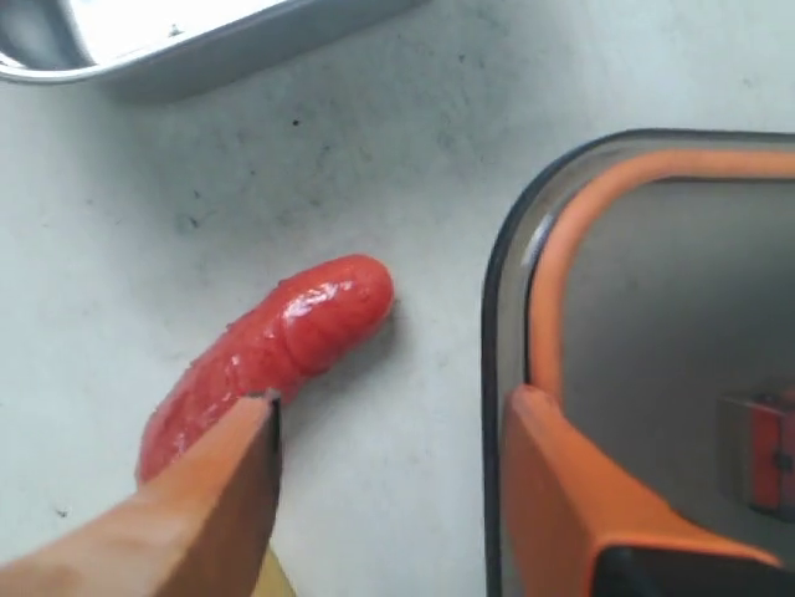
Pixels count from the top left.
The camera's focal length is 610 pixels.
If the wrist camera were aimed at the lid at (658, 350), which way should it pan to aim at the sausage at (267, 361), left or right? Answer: left
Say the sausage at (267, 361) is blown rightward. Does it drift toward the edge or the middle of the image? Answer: the middle
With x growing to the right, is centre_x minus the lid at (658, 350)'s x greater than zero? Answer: no
